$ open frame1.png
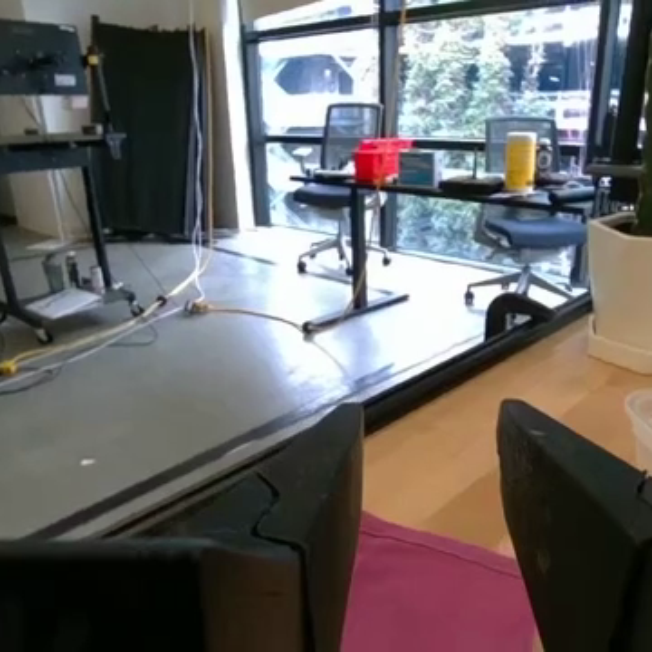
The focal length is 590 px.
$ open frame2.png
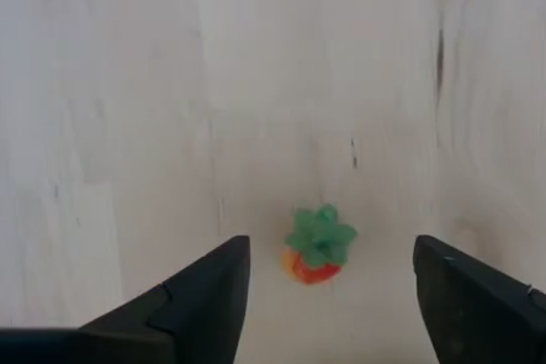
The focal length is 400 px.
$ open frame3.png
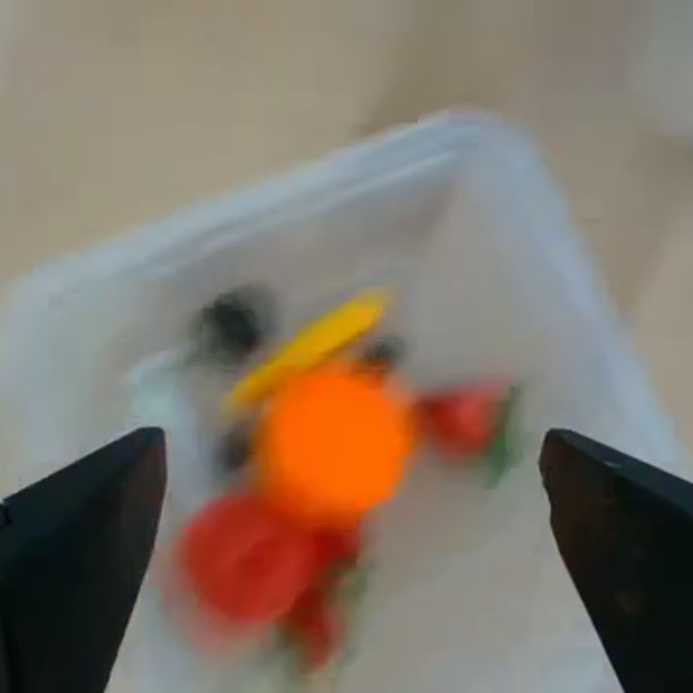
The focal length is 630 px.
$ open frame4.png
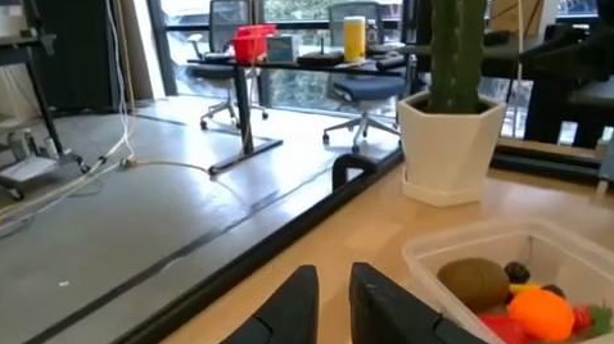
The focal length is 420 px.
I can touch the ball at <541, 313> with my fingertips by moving 18.8 centimetres right, 13.6 centimetres down and 19.1 centimetres forward.
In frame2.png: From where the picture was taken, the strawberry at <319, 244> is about 15.1 centimetres away.
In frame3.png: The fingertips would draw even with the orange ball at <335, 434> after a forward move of 7.8 centimetres.
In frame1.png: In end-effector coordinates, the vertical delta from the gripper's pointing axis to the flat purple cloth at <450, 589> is 15.4 centimetres down.
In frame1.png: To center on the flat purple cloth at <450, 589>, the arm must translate right.
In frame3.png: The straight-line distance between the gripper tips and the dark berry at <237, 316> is 11.9 centimetres.
